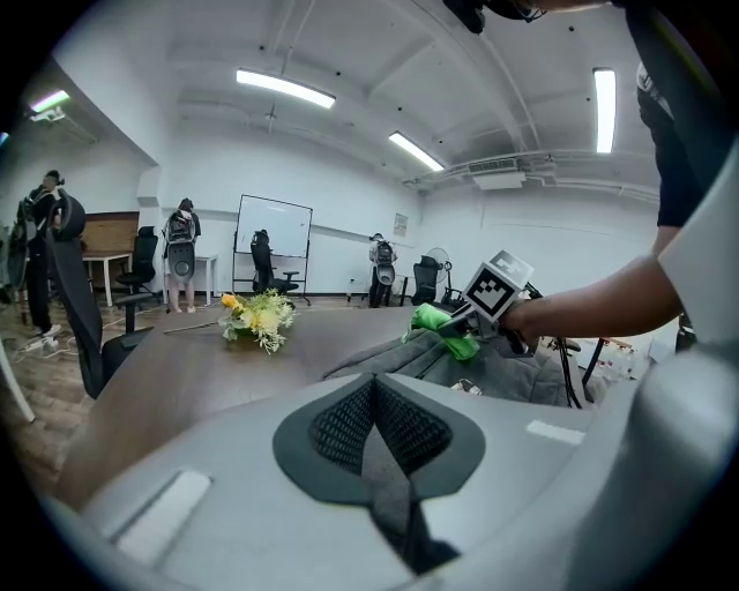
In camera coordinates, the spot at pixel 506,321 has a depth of 221 millimeters.
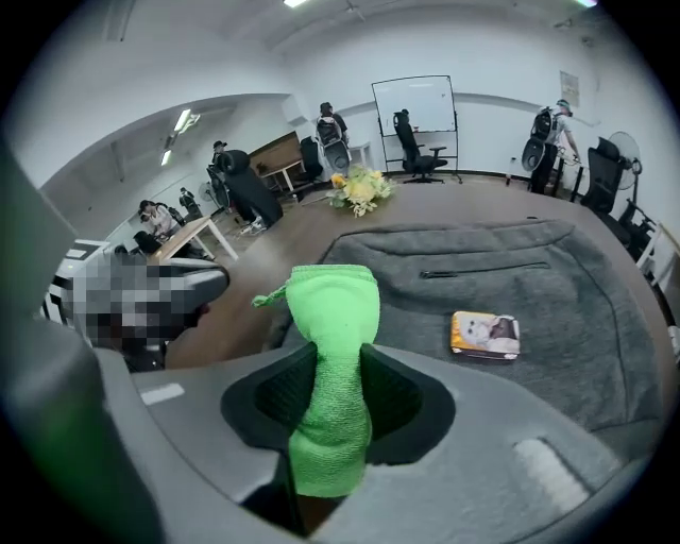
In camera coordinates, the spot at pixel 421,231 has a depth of 217 millimeters.
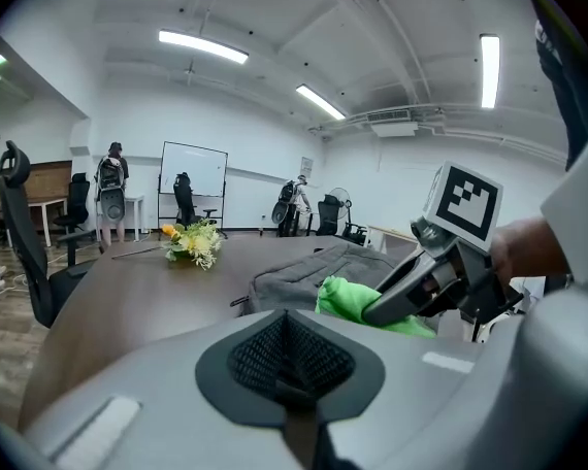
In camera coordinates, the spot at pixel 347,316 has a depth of 162 millimeters.
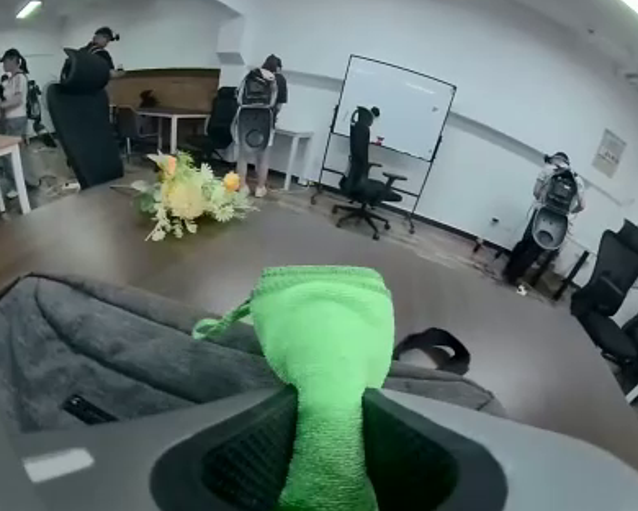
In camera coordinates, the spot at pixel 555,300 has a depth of 2140 millimeters.
